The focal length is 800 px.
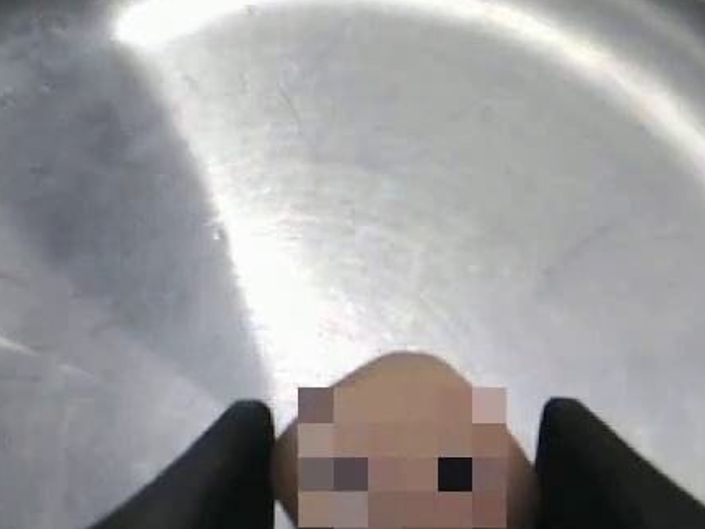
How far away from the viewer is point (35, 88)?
0.186m

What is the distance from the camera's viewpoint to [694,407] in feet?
0.530

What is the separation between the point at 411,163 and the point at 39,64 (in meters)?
0.087

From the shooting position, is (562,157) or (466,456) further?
(562,157)

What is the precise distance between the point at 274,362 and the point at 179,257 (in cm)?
3.2

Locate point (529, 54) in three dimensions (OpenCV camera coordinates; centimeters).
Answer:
(4.1, -4.8, 18.4)

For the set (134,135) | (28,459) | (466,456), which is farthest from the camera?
(134,135)

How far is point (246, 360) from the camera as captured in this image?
17.2 cm

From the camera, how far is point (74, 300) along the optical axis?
0.581 ft

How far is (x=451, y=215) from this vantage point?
17.8cm

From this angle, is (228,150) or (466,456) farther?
(228,150)

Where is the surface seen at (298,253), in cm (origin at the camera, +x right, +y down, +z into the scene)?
(-1.2, -0.3, 17.8)

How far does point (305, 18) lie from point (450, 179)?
5.2cm

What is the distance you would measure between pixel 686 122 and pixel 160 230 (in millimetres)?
118

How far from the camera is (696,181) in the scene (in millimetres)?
172

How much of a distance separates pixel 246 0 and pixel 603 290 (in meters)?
0.106

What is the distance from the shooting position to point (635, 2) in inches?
6.99

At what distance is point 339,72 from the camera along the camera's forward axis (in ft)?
0.619

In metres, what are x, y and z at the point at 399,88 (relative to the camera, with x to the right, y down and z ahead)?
(0.011, -0.041, 0.187)

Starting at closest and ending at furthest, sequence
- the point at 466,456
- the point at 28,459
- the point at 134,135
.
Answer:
the point at 466,456 < the point at 28,459 < the point at 134,135

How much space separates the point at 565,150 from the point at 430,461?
0.102 m

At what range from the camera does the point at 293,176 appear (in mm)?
183
